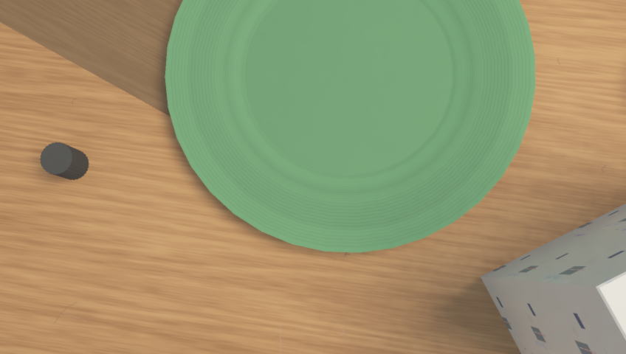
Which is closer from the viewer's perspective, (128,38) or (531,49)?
(531,49)

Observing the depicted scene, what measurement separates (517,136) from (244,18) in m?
0.213

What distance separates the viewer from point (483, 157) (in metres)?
0.418

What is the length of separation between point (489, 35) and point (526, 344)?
21.3 centimetres

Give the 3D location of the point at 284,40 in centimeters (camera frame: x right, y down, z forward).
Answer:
(-2.1, -10.1, 44.6)

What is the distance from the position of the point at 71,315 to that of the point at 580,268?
335mm

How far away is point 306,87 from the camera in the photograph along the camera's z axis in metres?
0.440

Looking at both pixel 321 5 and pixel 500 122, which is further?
pixel 321 5

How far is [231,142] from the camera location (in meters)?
0.430

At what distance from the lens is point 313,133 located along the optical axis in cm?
43.5

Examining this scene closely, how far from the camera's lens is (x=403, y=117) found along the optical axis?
1.424 feet

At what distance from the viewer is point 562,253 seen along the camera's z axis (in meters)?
0.347

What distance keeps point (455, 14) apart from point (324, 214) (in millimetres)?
174

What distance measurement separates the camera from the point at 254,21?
17.63 inches

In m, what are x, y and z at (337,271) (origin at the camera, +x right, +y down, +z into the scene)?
(0.017, 0.067, 0.425)

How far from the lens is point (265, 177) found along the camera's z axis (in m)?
0.425
